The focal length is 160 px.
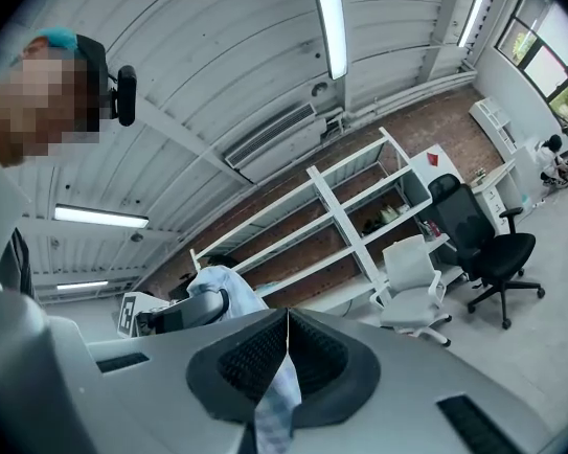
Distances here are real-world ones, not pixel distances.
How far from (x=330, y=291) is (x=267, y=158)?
209.5 centimetres

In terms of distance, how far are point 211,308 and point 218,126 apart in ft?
7.104

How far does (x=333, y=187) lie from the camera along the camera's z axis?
232.4cm

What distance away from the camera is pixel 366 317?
1.624 metres

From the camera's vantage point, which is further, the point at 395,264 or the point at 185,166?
the point at 185,166

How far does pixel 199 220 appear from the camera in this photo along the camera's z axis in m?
3.232

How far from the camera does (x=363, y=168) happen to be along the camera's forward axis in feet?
7.156

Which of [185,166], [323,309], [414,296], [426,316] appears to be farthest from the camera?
[185,166]

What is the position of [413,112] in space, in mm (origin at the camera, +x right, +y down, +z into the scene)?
(2358, -2156, 2054)

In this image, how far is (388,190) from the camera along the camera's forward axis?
6.754ft

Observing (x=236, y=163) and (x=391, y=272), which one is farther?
(x=236, y=163)

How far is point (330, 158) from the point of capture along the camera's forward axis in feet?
7.992

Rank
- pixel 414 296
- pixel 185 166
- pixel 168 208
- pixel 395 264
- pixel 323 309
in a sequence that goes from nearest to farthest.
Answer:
1. pixel 414 296
2. pixel 395 264
3. pixel 323 309
4. pixel 185 166
5. pixel 168 208

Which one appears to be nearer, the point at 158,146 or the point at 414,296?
the point at 414,296

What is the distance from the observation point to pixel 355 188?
2248 mm

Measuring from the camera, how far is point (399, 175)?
147.3cm

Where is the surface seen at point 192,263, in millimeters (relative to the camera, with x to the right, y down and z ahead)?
(-1928, 746, 3043)

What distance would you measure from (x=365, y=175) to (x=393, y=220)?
98.3cm

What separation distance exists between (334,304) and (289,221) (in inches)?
55.84

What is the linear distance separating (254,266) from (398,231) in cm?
229.3

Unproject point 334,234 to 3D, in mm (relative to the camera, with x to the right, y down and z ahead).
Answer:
(743, 113, 2272)

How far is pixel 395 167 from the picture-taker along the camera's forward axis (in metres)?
2.071

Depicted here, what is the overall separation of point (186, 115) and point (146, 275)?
4351 millimetres
